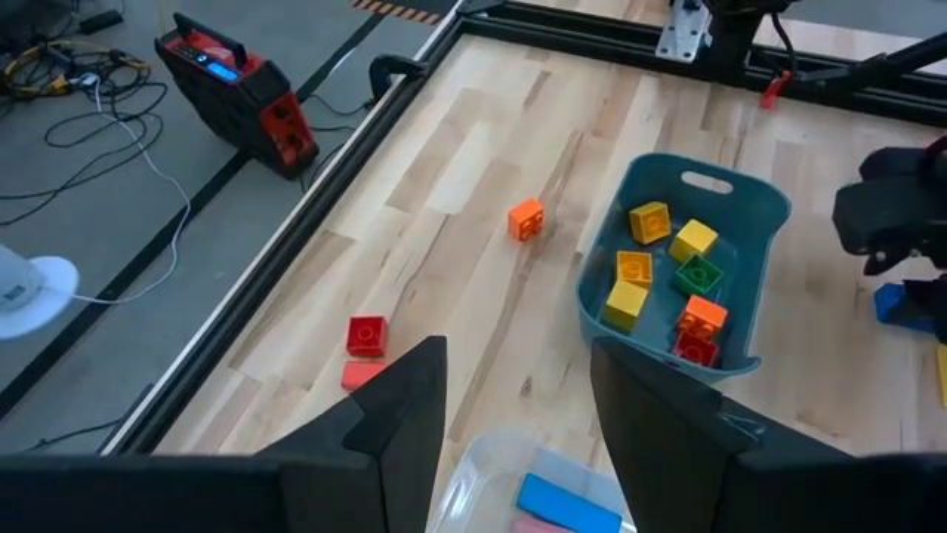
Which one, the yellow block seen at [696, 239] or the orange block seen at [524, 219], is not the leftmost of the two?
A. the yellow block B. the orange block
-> A
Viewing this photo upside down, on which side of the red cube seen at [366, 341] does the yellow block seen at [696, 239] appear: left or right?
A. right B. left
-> B
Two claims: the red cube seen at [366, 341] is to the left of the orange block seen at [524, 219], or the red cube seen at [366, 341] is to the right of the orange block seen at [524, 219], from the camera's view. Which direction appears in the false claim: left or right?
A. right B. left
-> A
